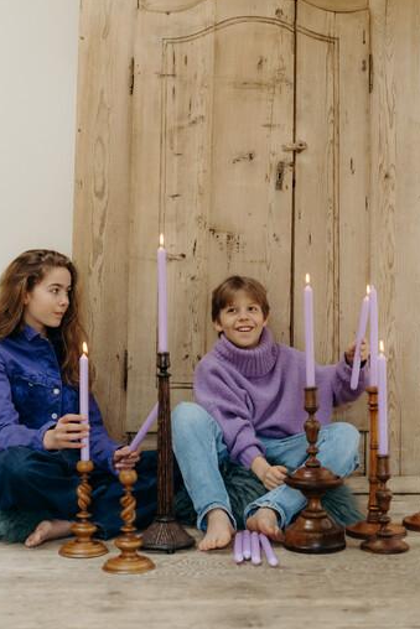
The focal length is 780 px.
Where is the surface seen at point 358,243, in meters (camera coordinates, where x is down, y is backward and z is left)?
(-0.22, -2.42, -0.46)

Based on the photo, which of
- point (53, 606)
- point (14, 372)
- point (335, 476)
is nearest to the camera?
point (53, 606)

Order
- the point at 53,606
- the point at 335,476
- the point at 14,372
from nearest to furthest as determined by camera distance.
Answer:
the point at 53,606
the point at 335,476
the point at 14,372

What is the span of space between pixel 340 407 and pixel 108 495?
82 centimetres

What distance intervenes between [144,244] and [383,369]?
1001 millimetres

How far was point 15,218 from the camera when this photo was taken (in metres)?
2.70

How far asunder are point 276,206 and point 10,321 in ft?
2.89

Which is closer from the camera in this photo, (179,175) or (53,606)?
(53,606)

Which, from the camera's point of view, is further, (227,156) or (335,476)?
(227,156)

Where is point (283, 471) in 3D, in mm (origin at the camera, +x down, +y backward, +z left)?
(383, -1914, -179)

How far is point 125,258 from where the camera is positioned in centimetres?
242

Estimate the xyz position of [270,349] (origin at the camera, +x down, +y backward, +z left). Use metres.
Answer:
(0.10, -2.24, -0.17)

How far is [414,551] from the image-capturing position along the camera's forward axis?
1.71 m

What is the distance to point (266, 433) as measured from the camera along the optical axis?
2.21 metres

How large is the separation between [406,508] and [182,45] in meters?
1.54

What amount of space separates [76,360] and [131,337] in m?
0.23

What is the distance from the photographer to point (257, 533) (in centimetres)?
182

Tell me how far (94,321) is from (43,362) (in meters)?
0.28

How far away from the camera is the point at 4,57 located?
2707mm

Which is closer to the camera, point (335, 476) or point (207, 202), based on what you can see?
point (335, 476)

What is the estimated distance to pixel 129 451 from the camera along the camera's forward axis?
5.54ft

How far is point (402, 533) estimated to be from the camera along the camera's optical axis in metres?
1.76

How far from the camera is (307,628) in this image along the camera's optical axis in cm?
126
